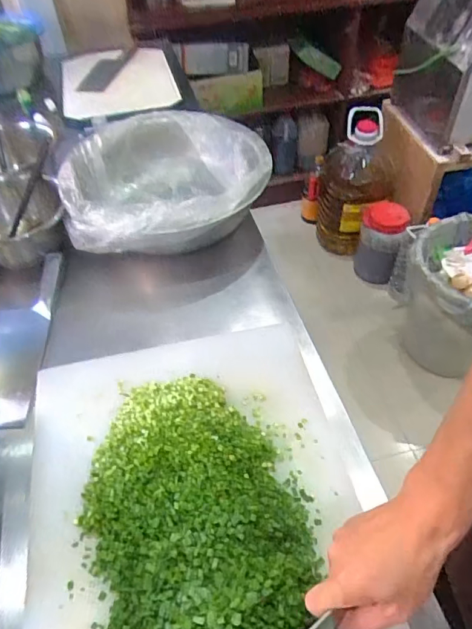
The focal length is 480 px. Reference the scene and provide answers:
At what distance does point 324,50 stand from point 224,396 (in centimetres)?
140.6

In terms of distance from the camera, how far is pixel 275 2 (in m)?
1.37

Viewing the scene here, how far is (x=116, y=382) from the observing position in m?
0.63

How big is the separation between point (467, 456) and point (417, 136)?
125.5cm

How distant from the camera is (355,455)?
0.56 meters

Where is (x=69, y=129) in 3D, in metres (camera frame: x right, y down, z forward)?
(-0.348, -0.387, 0.996)

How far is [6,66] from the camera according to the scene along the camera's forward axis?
1058 mm

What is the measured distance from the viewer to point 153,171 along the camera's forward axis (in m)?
0.88

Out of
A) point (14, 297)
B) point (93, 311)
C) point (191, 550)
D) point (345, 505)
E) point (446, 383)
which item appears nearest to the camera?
point (191, 550)

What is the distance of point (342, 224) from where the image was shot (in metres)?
1.59

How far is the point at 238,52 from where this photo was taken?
148.6 centimetres

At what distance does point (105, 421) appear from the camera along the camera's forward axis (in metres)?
0.59

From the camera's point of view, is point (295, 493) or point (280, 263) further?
point (280, 263)

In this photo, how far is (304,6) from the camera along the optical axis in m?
1.38

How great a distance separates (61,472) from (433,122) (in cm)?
134.3

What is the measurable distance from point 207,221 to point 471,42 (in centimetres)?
89.8

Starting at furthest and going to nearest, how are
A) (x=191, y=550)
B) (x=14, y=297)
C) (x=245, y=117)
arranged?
(x=245, y=117) > (x=14, y=297) > (x=191, y=550)

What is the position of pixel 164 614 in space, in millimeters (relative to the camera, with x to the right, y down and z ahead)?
(-66, 275, 437)

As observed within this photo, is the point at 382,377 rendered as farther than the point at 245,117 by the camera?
No

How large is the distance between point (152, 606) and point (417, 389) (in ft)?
3.74

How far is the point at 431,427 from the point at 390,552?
106.5 cm

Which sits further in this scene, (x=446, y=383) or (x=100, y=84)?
(x=446, y=383)

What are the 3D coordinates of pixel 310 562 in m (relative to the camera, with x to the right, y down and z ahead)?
(0.076, 0.252, 0.485)
